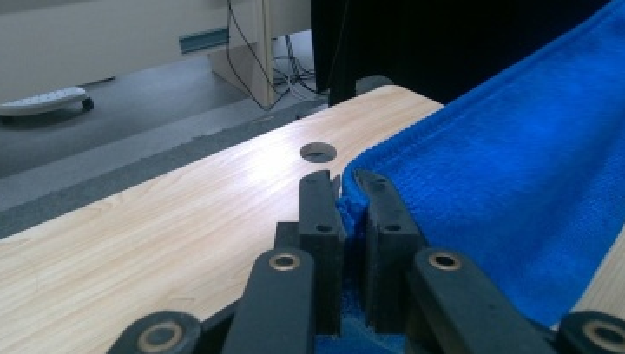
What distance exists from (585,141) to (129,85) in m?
2.123

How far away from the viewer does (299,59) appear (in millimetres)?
2186

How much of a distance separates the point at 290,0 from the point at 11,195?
1.297 meters

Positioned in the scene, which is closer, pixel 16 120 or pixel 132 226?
pixel 132 226

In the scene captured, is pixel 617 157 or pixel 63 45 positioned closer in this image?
pixel 617 157

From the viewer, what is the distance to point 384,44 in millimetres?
1617

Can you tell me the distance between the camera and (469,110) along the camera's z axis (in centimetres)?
16.7

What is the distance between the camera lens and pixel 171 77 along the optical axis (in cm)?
203.3

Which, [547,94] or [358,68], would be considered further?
[358,68]

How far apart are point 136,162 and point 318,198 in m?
1.512

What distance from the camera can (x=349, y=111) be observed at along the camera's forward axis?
596 mm

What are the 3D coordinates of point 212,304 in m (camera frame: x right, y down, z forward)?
(-0.087, 0.111, 0.323)

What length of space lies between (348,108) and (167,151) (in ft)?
3.612

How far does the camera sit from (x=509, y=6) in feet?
3.672

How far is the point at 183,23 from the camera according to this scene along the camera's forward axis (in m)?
1.375

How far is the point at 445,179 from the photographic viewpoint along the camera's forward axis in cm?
15.0

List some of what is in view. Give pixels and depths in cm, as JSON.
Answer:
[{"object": "blue towel", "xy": [535, 181], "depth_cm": 17.0}]

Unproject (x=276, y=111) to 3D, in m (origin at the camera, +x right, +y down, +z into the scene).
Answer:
(-0.168, -0.305, 1.767)
